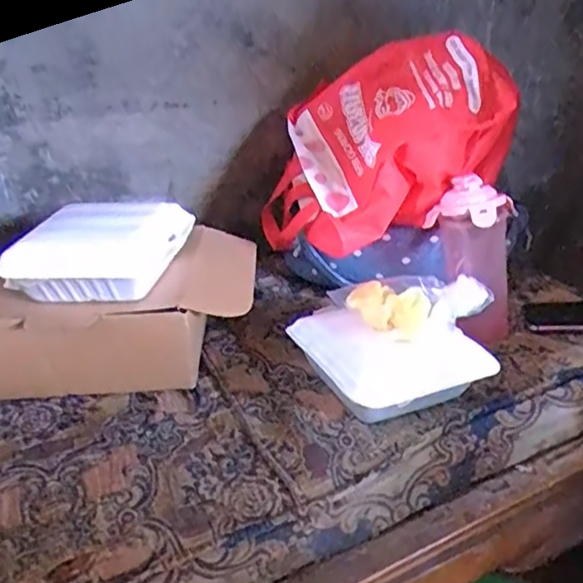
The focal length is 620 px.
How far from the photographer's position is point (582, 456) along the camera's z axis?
66.8cm

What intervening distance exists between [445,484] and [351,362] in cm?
15.3

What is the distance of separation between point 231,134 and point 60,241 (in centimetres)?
37.6

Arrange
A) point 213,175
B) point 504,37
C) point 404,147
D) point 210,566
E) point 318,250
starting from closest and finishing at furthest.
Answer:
point 210,566 → point 404,147 → point 318,250 → point 213,175 → point 504,37

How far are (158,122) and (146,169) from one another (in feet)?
0.285

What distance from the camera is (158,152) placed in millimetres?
909

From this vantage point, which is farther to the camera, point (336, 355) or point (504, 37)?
point (504, 37)

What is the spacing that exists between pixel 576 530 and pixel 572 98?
0.929 m

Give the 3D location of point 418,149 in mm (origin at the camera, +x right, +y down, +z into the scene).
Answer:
(151, -169, 743)

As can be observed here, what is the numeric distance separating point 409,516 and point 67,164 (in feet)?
2.091

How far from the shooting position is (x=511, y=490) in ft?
2.085

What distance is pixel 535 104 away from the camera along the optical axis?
4.094ft

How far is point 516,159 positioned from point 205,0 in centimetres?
74.3

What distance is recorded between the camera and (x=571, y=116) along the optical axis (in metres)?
1.310

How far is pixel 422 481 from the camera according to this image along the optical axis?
61.3cm

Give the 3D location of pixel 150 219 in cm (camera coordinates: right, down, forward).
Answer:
(-16.3, -8.4, 72.3)

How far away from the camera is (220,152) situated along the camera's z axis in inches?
38.68

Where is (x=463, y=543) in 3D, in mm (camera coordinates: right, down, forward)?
(167, 244, 603)

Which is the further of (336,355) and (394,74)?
(394,74)

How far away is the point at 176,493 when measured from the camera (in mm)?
579

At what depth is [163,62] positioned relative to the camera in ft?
2.666

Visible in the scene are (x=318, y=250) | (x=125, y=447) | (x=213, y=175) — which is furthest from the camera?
(x=213, y=175)
